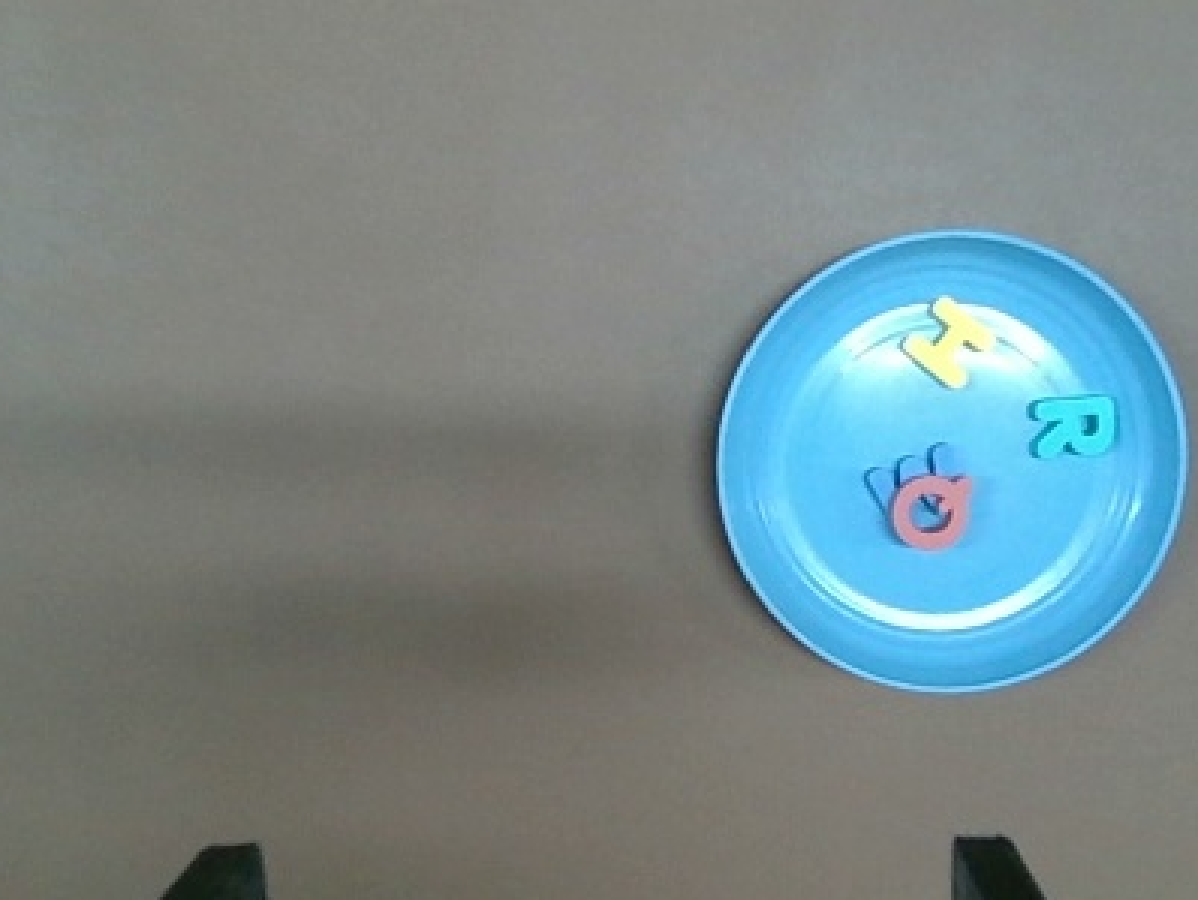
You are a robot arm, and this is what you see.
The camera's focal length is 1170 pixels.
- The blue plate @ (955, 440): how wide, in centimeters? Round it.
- approximately 20 cm
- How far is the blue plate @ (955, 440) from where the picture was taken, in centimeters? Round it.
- approximately 51 cm
